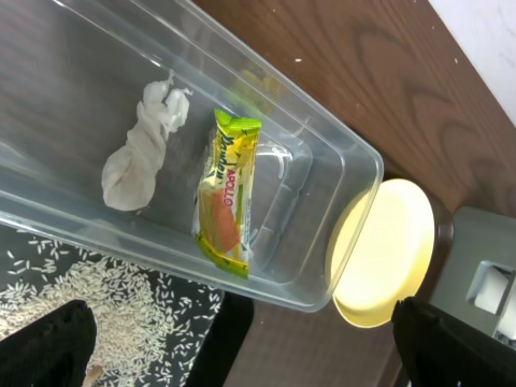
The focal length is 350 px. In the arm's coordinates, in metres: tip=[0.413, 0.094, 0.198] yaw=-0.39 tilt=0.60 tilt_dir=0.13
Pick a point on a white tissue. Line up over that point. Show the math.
White tissue: pixel (134, 162)
Going straight down, the gripper lands at: (111, 204)
Error right in the image ≈ 0.017 m
Error up in the image ≈ 0.029 m
Image right, in the arm's axes = (cos(yaw), sin(yaw)) = (cos(-0.39), sin(-0.39)) = (0.925, -0.380)
Image up, in the arm's axes = (-sin(yaw), cos(yaw)) = (0.380, 0.925)
Move = error right · image right + error up · image up = 0.017 · (0.925, -0.380) + 0.029 · (0.380, 0.925) = (0.027, 0.020) m
Target = tip + move = (0.413, 0.094) + (0.027, 0.020) = (0.440, 0.114) m
Distance to move = √(0.027² + 0.020²) = 0.034 m
Lined up before the move (within 0.02 m)? 0.034 ≥ 0.02, so no
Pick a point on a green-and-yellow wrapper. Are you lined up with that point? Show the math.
Green-and-yellow wrapper: pixel (225, 187)
Going straight down, the gripper lands at: (111, 204)
Error right in the image ≈ 0.077 m
Error up in the image ≈ 0.010 m
Image right, in the arm's axes = (cos(yaw), sin(yaw)) = (cos(-0.39), sin(-0.39)) = (0.925, -0.380)
Image up, in the arm's axes = (-sin(yaw), cos(yaw)) = (0.380, 0.925)
Move = error right · image right + error up · image up = 0.077 · (0.925, -0.380) + 0.010 · (0.380, 0.925) = (0.075, -0.020) m
Target = tip + move = (0.413, 0.094) + (0.075, -0.020) = (0.488, 0.074) m
Distance to move = √(0.075² + (-0.020)²) = 0.078 m
Lined up (within 0.02 m)? 0.078 ≥ 0.02, so no
